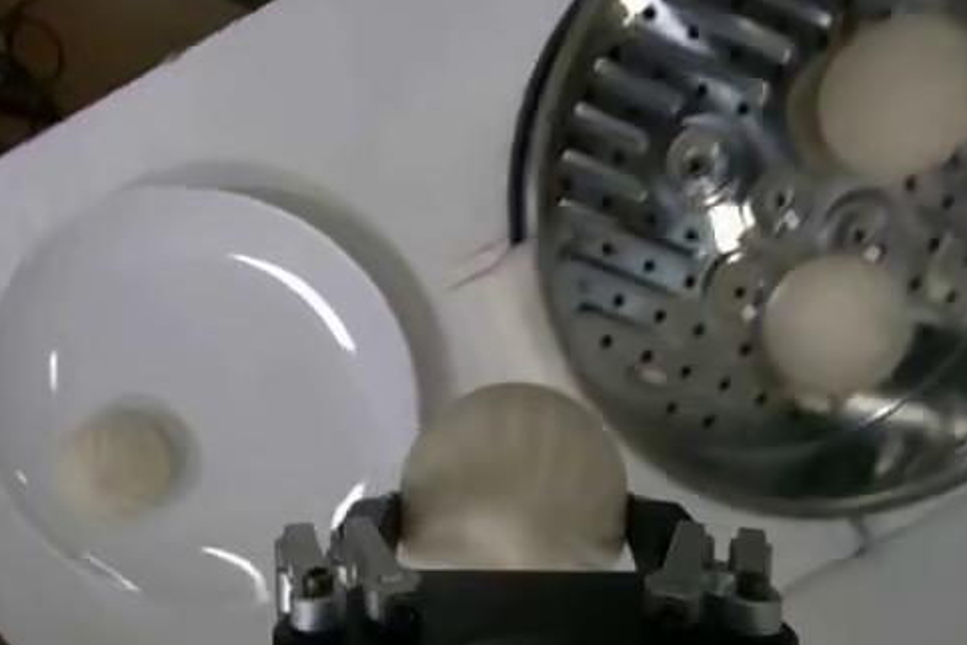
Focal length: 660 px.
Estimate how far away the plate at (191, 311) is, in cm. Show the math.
Actual span ≈ 27.4 cm
Edges: (52, 236), (308, 520)
Apparent span = √((308 − 52)² + (520 − 236)²) = 382 px
Depth = focal length × actual span ÷ apparent span = 660 × 27.4 ÷ 382 = 47.3 cm
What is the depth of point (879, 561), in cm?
55.2
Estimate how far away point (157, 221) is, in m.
0.452
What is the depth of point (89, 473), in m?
0.470
